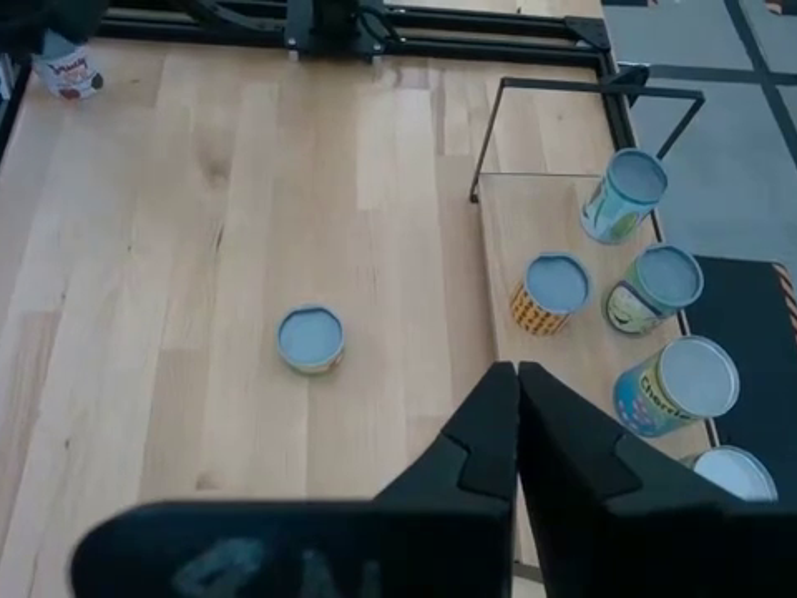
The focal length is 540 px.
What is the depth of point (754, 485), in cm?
40.2
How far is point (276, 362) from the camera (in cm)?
52.9
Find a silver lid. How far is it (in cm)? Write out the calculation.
Location: (698, 371)
Endpoints: (668, 345), (729, 407)
Size in pixels = sqrt((729 - 668)^2 + (407 - 345)^2) = 87 px
Real size ≈ 6.6 cm
Depth = focal length * real size / size in pixels = 540 * 6.6 / 87 = 41.0 cm
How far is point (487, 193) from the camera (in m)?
0.601
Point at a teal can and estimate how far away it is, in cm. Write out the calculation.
Location: (631, 188)
Endpoints: (598, 239), (650, 155)
Size in pixels = sqrt((650 - 598)^2 + (239 - 155)^2) = 99 px
Real size ≈ 10.0 cm
Depth = focal length * real size / size in pixels = 540 * 10.0 / 99 = 54.5 cm
